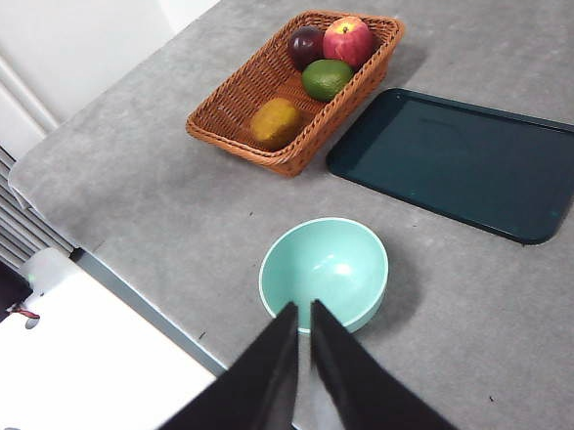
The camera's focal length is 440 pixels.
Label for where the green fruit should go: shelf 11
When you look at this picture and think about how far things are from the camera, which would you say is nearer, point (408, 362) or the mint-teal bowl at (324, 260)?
point (408, 362)
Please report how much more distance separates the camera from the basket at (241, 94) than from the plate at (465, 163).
15.3 centimetres
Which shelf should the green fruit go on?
Shelf 11
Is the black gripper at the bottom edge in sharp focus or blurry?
The gripper at the bottom edge is blurry.
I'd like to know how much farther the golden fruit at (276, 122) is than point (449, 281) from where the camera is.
14.1 centimetres
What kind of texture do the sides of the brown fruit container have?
A woven, wicker-like texture
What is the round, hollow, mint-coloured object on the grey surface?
Bowl
